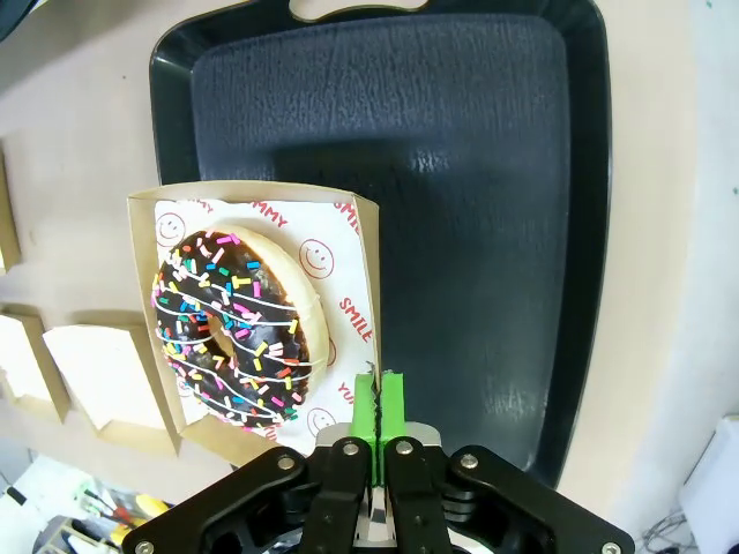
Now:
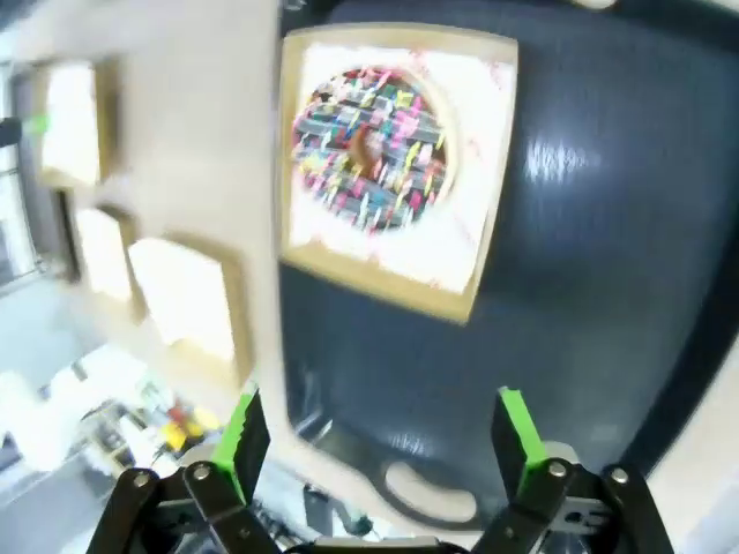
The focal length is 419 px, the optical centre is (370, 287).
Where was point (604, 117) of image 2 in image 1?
[441, 100]
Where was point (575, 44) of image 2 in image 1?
[405, 48]
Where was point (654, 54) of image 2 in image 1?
[472, 39]
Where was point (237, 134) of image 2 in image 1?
[125, 199]
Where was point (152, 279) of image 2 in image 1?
[69, 365]
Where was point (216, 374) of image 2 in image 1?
[153, 445]
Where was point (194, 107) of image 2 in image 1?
[80, 184]
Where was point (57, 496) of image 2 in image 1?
out of view
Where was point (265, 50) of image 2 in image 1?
[139, 115]
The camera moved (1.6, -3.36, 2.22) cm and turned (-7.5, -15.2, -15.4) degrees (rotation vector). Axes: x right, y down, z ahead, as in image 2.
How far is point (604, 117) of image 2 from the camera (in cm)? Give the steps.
In image 1: (441, 100)
Lens distortion: too large to triangulate
Depth ≈ 17.4 cm
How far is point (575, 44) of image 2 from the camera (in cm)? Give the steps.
In image 1: (405, 48)
Lens distortion: too large to triangulate
Depth ≈ 16.6 cm
